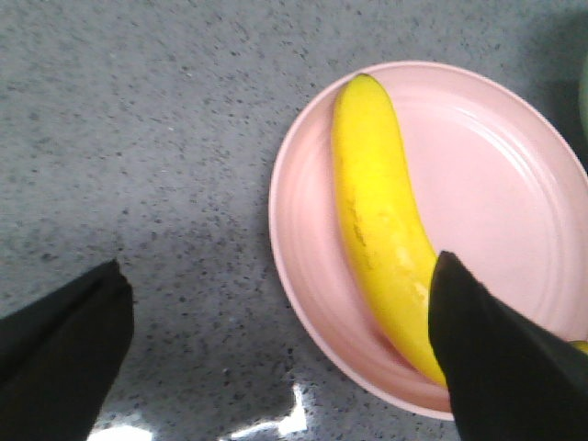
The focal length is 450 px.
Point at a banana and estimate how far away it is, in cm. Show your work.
Position in the image: (377, 211)
Endpoints: (343, 87), (424, 375)
Size in the image = sqrt((424 - 343)^2 + (375 - 87)^2) = 299 px
Real size ≈ 15.1 cm
Depth = focal length * real size / size in the image = 450 * 15.1 / 299 = 22.7 cm
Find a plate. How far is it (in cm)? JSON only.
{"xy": [496, 202], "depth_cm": 27.6}
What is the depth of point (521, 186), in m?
0.279
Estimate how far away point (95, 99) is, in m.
0.250
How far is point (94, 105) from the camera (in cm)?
24.9
